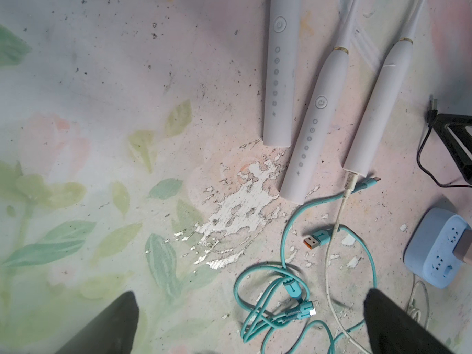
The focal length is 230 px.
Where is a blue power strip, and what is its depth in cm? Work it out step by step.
Location: (430, 260)
Opposite edges: (421, 277), (458, 215)
Apparent size = √((458 - 421)² + (277 - 215)²) = 72 px
Real size ≈ 9.5 cm
Distance = focal length · real size / apparent size = 230 · 9.5 / 72 = 30.3 cm
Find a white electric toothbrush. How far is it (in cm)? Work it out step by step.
Location: (357, 164)
Opposite edges: (383, 64), (406, 73)
Apparent size = √((406 - 383)² + (73 - 64)²) = 25 px
Real size ≈ 2.5 cm
Distance = focal length · real size / apparent size = 230 · 2.5 / 25 = 23.0 cm
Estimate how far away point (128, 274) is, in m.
0.190
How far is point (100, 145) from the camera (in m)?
0.163
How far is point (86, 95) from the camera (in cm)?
15.5
